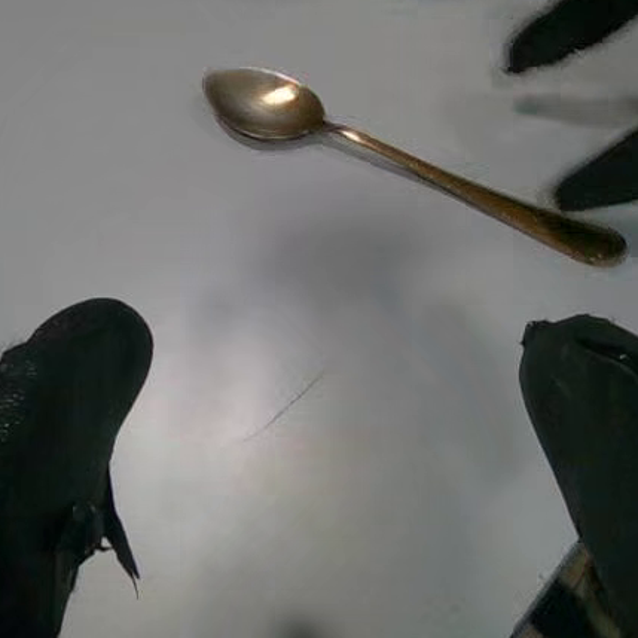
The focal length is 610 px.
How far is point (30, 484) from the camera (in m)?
0.07
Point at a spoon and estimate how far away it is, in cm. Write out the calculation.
Location: (266, 106)
Edge pixels: (204, 82), (623, 239)
Span in pixels = √((623 - 204)² + (239 - 82)²) = 447 px
Actual span ≈ 18.2 cm
Depth = focal length · actual span / span in pixels = 610 · 18.2 / 447 = 24.8 cm
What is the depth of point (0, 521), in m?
0.06
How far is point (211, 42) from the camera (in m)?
0.31
